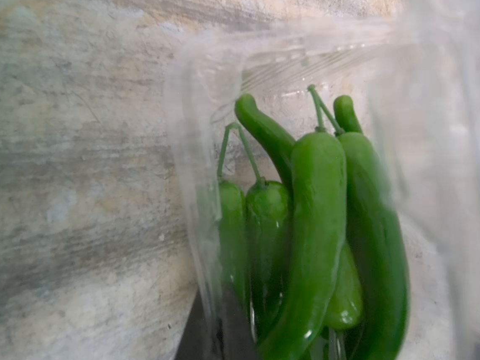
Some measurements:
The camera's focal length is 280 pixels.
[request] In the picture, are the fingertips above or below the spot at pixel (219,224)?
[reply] below
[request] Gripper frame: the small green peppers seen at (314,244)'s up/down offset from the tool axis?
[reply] 0.9 inches up
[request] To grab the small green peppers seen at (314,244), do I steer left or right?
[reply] right
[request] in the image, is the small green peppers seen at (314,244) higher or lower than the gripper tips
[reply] higher
